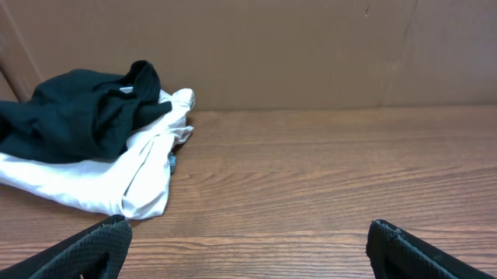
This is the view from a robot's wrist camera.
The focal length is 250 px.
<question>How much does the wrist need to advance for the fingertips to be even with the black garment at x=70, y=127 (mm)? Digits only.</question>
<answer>209</answer>
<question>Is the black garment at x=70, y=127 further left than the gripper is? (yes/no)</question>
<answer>Yes.</answer>
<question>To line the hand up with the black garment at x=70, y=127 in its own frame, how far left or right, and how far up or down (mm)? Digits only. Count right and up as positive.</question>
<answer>-218, -48</answer>
